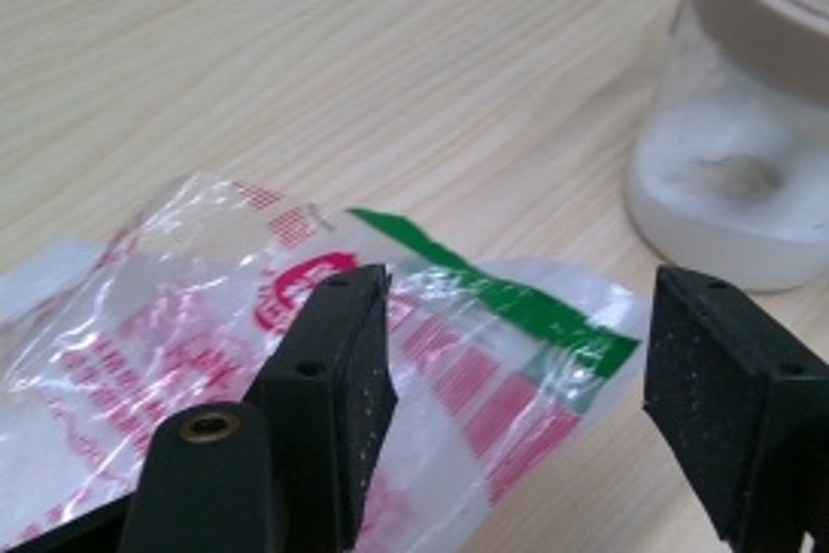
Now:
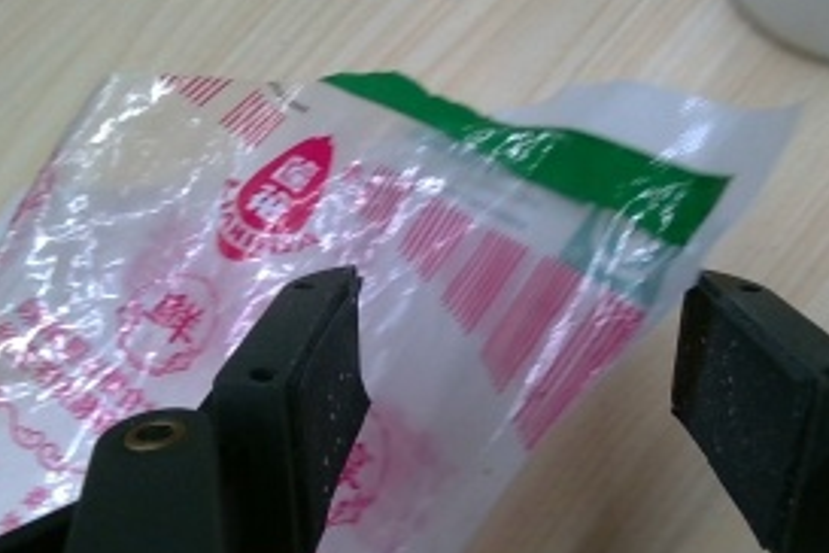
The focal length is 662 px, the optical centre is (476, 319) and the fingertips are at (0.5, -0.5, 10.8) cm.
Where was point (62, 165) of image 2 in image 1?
[144, 232]
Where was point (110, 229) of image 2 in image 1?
[172, 289]
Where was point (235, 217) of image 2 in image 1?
[271, 299]
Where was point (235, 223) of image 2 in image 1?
[271, 304]
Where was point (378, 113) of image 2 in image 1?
[392, 246]
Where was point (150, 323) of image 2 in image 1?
[192, 369]
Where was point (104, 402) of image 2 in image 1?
[146, 425]
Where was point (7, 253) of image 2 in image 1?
[86, 292]
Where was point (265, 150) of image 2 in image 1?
[298, 253]
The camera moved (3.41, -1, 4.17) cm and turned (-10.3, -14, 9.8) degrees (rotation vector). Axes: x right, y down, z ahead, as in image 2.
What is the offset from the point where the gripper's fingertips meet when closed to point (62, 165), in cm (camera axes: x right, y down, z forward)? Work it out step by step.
Same point in image 1: (144, 232)
Lens distortion: small
With the camera's turn undone = (144, 232) rotated by (10.3, 14, -9.8) degrees = (301, 162)
Shift in x = 301 − 62 = 239 px
Pixels from centre = 301 − 476 = -175 px
Depth = (focal length × move right − pixels from centre × move ahead) ÷ shift = (662 × 3.41 − (-175) × 4.17) ÷ 239 = (2257.42 − (-729.75)) ÷ 239 = 2987.17 ÷ 239 = 12.5 cm
Right of the camera = (x − centre x) × depth ÷ focal length = (62 − 476) × 12.5 ÷ 662 = -7.8 cm
Down from the camera = (y − centre y) × depth ÷ focal length = (165 − 319) × 12.5 ÷ 662 = -2.9 cm
Offset = (right, down, depth) − fingertips = (-7.8, -2.9, 12.5) − (0.5, -0.5, 10.8) = (-8.3, -2.4, 1.7) cm
Between the fingers? no
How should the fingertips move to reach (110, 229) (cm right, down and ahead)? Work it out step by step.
Same point in image 1: (172, 289)
Lens distortion: small
With the camera's turn undone = (172, 289) rotated by (10.3, 14, -9.8) degrees = (337, 211)
Shift in x = 337 − 110 = 227 px
Pixels from centre = 337 − 476 = -139 px
Depth = (focal length × move right − pixels from centre × move ahead) ÷ shift = (662 × 3.41 − (-139) × 4.17) ÷ 227 = (2257.42 − (-579.63)) ÷ 227 = 2837.05 ÷ 227 = 12.5 cm
Right of the camera = (x − centre x) × depth ÷ focal length = (110 − 476) × 12.5 ÷ 662 = -6.9 cm
Down from the camera = (y − centre y) × depth ÷ focal length = (229 − 319) × 12.5 ÷ 662 = -1.7 cm
Offset = (right, down, depth) − fingertips = (-6.9, -1.7, 12.5) − (0.5, -0.5, 10.8) = (-7.4, -1.2, 1.7) cm
Between the fingers? no
